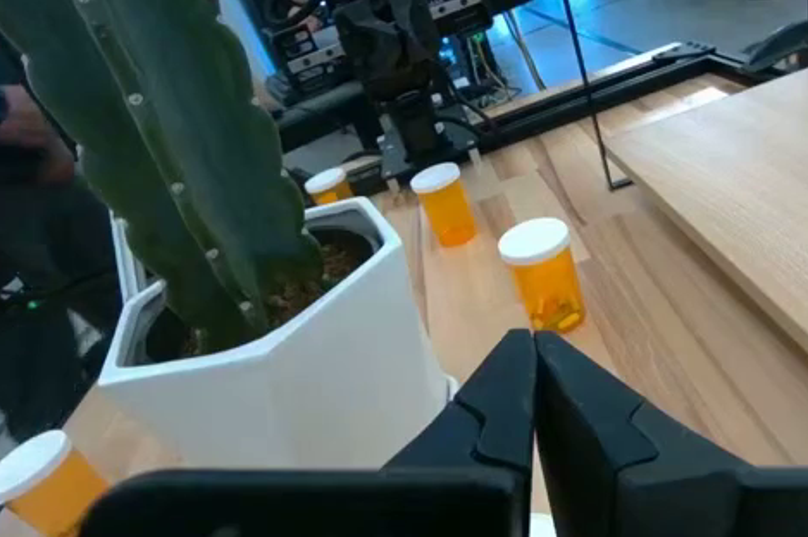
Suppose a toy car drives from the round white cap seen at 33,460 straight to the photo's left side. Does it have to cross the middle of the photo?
no
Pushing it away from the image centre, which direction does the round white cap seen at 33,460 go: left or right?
left
